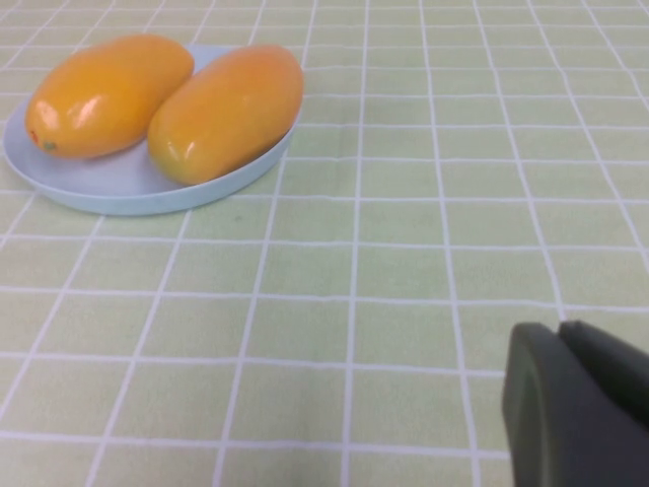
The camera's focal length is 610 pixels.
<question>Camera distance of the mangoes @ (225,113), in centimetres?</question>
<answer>36.2 centimetres</answer>
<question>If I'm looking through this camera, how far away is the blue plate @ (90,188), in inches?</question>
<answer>15.0 inches</answer>
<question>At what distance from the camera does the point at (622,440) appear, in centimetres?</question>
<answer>7.6 centimetres</answer>
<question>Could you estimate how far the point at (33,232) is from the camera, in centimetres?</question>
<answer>35.7 centimetres</answer>
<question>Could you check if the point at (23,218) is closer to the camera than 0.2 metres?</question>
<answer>no</answer>
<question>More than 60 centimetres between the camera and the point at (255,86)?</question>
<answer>no</answer>
